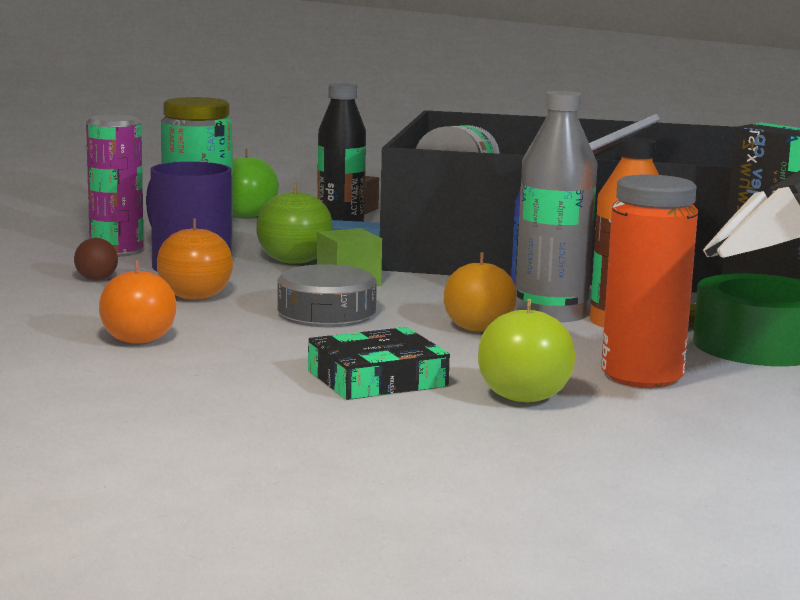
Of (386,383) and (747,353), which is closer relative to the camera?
(386,383)

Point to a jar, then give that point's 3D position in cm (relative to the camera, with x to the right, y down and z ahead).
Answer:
(649,280), at (18.3, -1.4, 108.2)

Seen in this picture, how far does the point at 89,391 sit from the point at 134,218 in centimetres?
41.0

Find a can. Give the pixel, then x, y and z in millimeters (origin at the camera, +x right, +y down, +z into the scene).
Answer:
[326,295], at (-61, -4, 1228)

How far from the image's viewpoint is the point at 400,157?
55.03 inches

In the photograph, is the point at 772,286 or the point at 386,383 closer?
the point at 386,383

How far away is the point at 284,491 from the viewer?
2.955 feet

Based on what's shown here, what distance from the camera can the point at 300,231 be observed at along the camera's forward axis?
55.44 inches

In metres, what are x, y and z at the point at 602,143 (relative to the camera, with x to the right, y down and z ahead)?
(0.203, -0.157, 1.479)

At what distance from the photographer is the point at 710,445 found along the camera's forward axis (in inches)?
39.25

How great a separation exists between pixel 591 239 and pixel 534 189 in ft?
0.228

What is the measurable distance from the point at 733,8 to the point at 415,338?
113.91 inches

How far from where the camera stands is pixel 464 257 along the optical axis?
4.634 feet

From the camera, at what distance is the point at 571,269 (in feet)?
4.143

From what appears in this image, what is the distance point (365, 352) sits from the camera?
3.564 ft

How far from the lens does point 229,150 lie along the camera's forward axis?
58.49 inches

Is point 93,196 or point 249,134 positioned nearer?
point 93,196

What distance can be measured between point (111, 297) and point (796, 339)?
54.1cm

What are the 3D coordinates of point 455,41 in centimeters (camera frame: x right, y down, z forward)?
(13.7, -63.8, 364.3)
